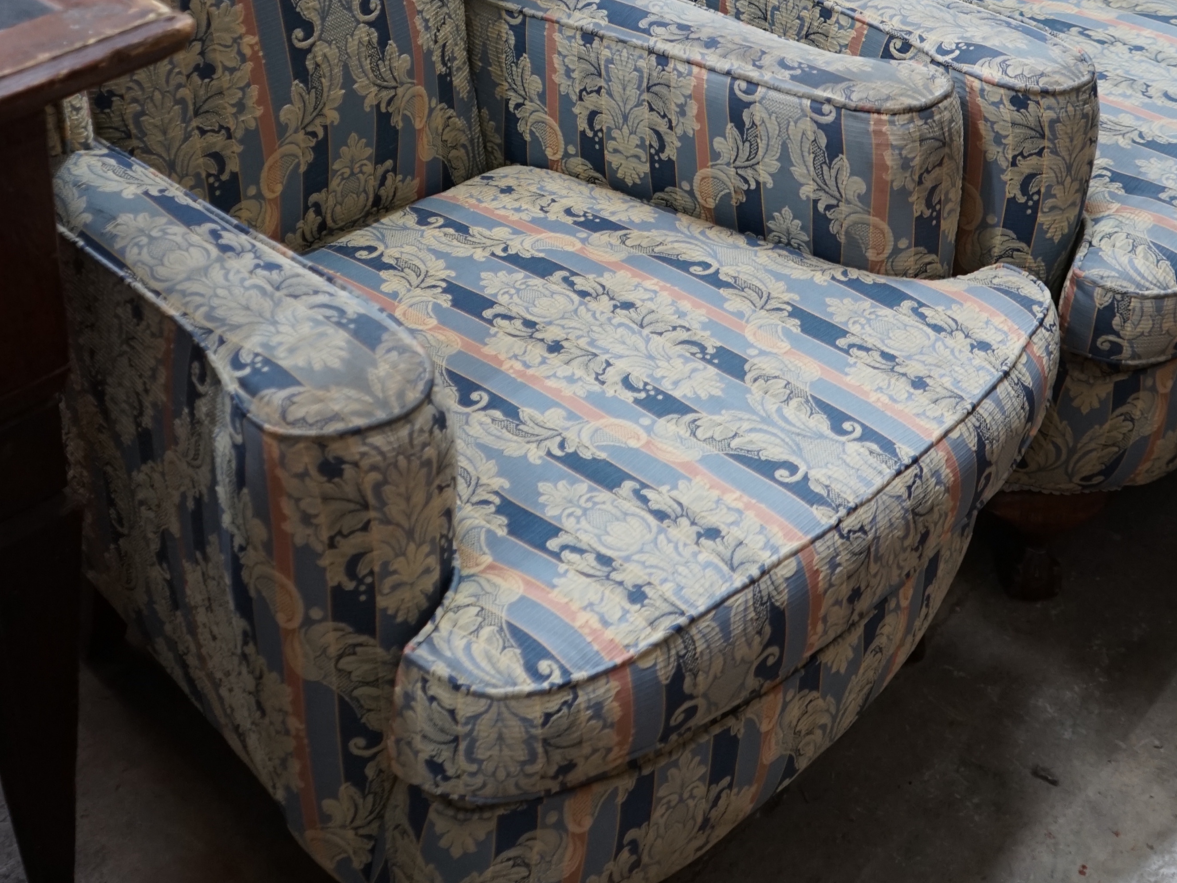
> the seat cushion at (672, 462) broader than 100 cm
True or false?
False.
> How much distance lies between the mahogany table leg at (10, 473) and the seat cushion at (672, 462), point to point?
Approx. 48 cm.
